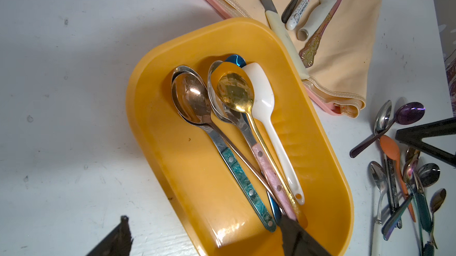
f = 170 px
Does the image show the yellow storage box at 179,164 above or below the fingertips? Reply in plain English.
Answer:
In the image, the yellow storage box at 179,164 is above the fingertips.
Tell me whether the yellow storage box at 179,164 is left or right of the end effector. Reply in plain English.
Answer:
For alignment with the yellow storage box at 179,164, the direction of travel is left.
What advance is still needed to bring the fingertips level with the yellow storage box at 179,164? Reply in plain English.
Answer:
The forward distance from the fingertips along the gripper's axis to the yellow storage box at 179,164 is 9.2 centimeters.
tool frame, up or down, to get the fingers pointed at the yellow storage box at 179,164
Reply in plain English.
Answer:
In the gripper's frame, the vertical direction toward the yellow storage box at 179,164 is down.
